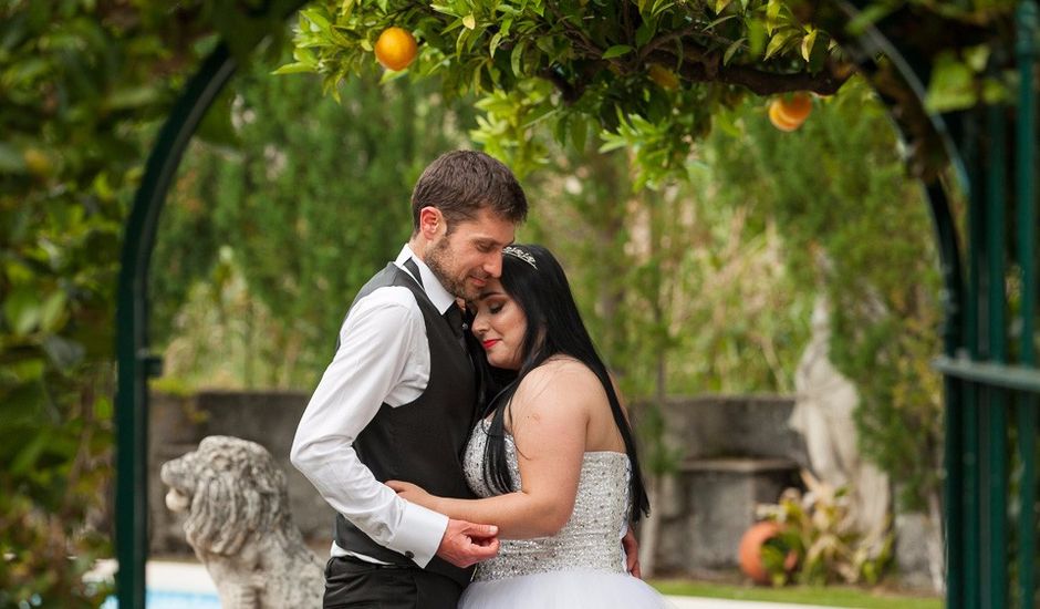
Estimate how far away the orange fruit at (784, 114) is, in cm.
709.1
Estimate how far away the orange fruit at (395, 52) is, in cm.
586.3
